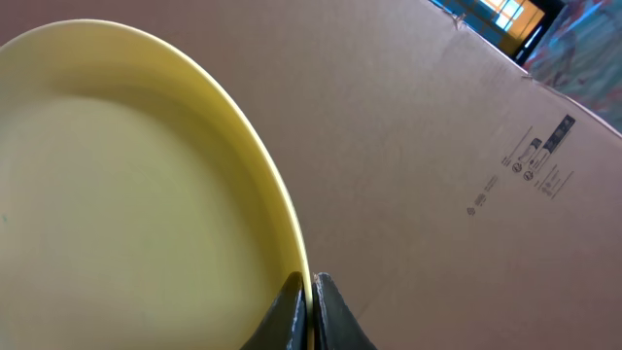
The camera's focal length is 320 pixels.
the lime-yellow round plastic plate seen at (152,247) camera distance: 13.7 cm
left or right the lime-yellow round plastic plate seen at (152,247): Left
